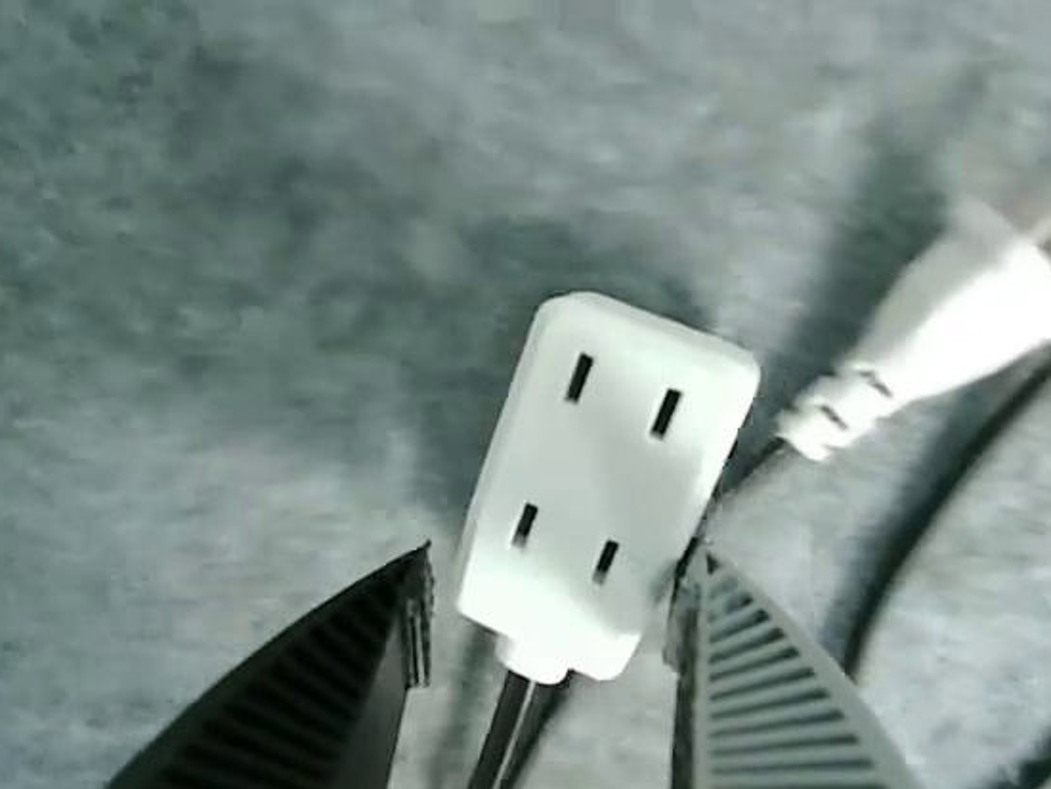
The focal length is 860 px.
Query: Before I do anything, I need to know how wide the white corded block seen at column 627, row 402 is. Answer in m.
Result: About 0.032 m
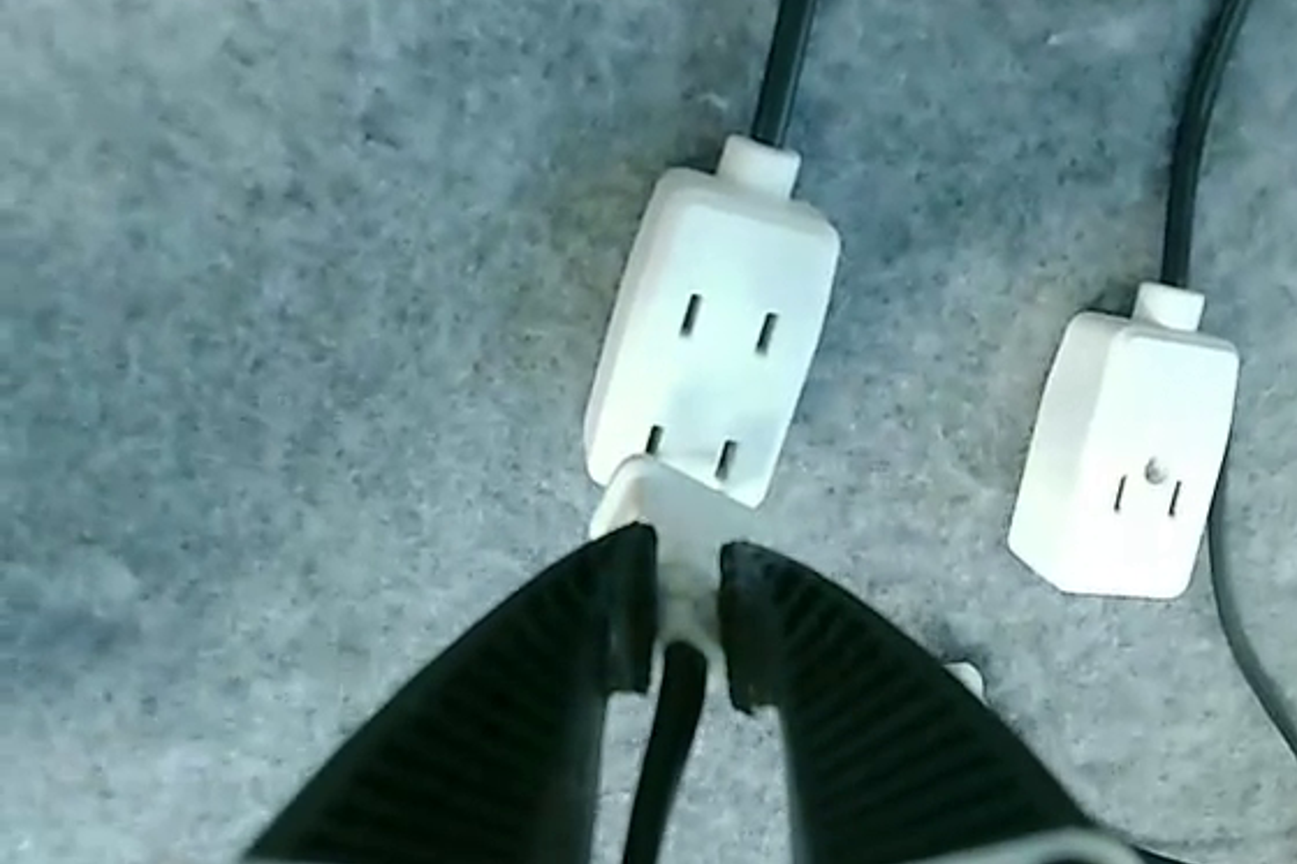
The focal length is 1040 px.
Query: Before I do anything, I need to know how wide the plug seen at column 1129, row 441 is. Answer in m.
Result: About 0.033 m
